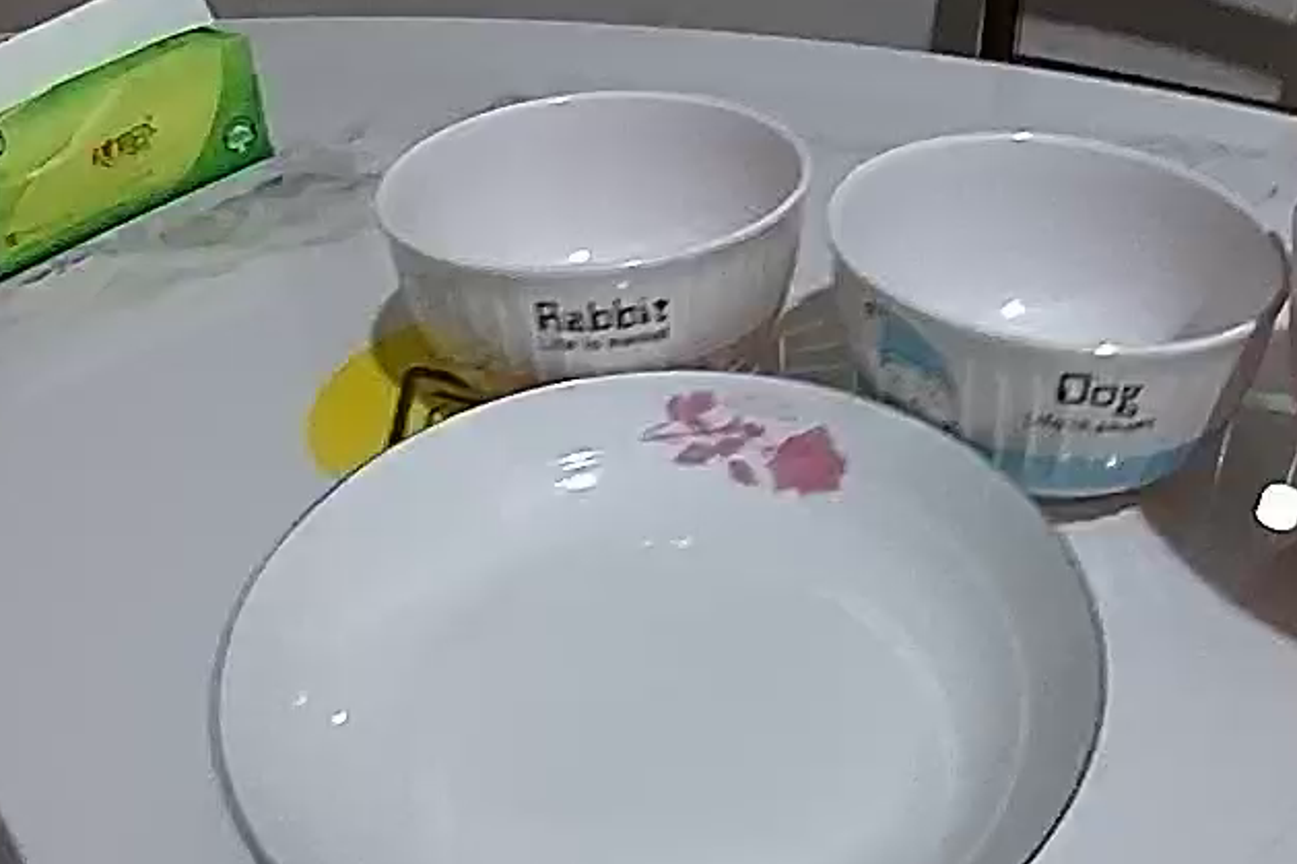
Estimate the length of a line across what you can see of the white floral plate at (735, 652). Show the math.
Physical span ≈ 16.7 cm
Opposite edges: (217, 702), (1102, 702)
Span in pixels = 1102 - 217 = 885 px
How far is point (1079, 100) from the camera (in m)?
0.524
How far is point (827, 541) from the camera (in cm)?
28.7
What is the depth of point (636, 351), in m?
0.297
